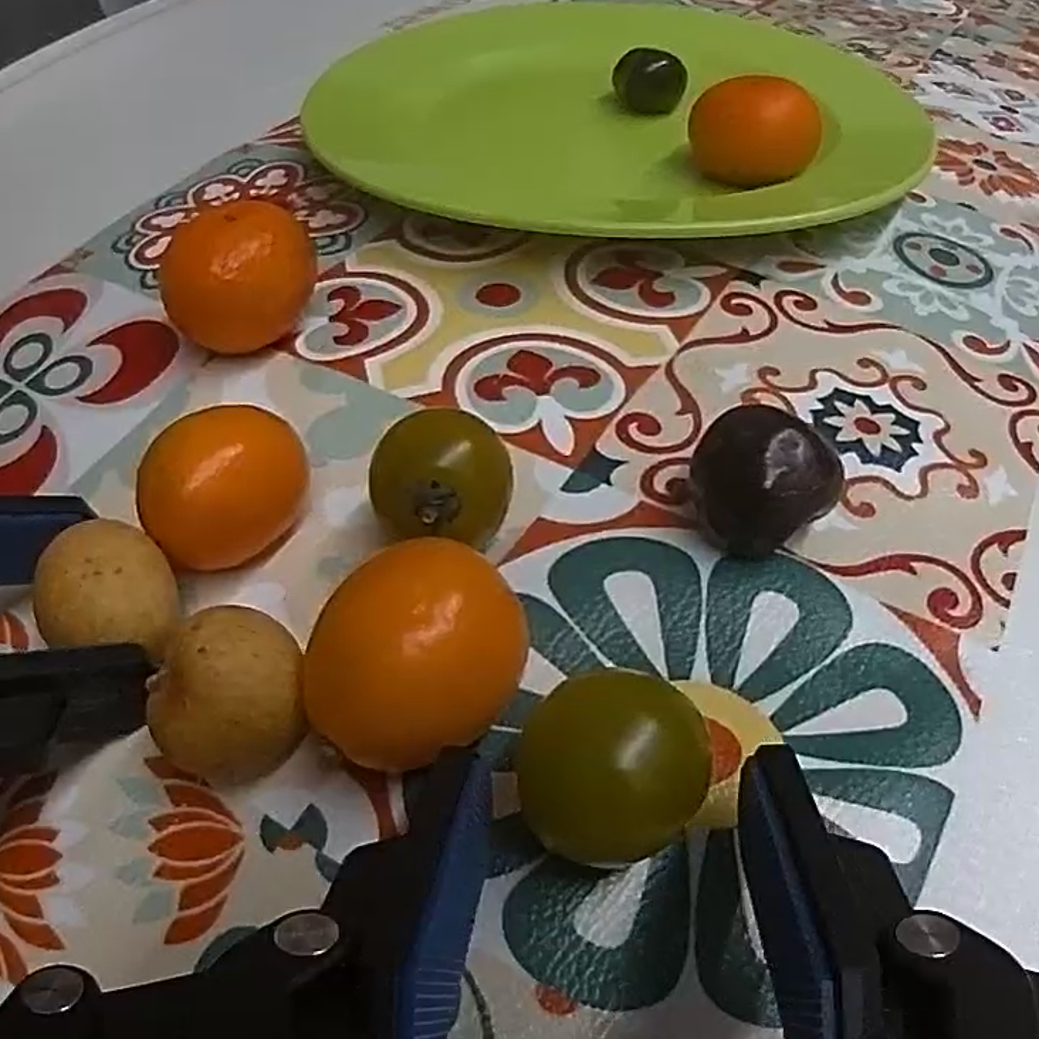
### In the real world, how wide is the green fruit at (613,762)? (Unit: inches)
1.1in

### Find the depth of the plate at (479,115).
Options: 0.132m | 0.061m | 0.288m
0.288m

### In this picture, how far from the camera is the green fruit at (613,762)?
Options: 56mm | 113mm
113mm

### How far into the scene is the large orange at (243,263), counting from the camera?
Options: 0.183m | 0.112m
0.183m

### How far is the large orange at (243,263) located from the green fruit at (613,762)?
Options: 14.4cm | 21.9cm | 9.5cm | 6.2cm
14.4cm

